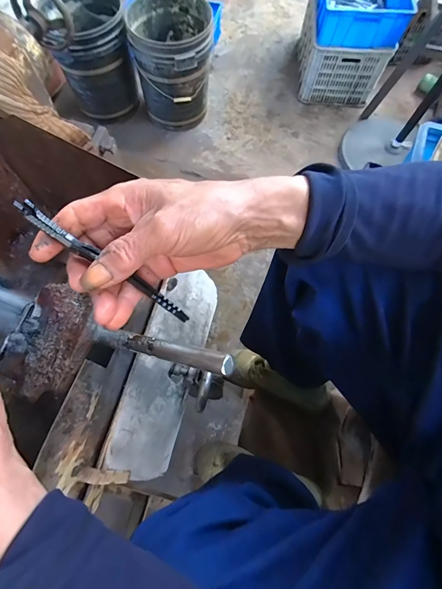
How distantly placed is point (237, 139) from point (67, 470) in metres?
1.630

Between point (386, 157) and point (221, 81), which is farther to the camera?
point (221, 81)

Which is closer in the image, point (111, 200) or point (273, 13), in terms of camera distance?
point (111, 200)

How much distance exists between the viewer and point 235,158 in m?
1.551

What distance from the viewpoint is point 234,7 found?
1938 millimetres

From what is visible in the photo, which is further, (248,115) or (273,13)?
(273,13)

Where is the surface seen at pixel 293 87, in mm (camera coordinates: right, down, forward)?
(393, -1143, 1724)

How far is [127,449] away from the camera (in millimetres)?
457

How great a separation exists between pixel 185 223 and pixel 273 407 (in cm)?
62.9

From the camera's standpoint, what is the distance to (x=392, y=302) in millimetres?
332

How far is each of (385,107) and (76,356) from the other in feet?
6.366

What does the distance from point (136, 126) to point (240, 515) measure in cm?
170.0

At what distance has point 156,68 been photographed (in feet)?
4.222

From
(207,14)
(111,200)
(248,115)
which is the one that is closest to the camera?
(111,200)

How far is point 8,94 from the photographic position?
1.261 feet

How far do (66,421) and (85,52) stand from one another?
4.863 ft

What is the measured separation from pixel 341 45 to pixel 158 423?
1.769 metres

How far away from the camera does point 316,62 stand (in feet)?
4.899

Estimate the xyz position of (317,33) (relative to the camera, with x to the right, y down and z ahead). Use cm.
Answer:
(44.7, -121.5, 145.6)

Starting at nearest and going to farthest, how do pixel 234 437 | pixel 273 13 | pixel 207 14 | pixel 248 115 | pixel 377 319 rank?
pixel 377 319 < pixel 234 437 < pixel 207 14 < pixel 248 115 < pixel 273 13

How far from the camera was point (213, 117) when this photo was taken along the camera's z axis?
1.610 metres

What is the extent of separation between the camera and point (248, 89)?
5.760ft

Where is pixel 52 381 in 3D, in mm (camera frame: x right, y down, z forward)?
(-182, 94, 331)
